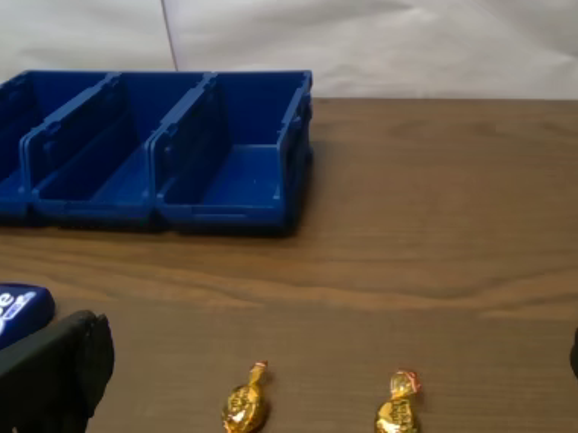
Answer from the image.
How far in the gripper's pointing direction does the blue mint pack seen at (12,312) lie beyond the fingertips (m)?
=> Around 0.141 m.
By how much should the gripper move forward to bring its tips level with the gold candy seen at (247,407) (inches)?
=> Around 3.6 in.
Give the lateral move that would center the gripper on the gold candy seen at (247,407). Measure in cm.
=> 5.4 cm left.
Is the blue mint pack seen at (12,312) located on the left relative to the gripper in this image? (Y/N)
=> Y.
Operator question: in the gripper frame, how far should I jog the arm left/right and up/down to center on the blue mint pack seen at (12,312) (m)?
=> 0.203 m left, 0.144 m down.
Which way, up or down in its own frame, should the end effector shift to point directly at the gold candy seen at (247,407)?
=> Down.
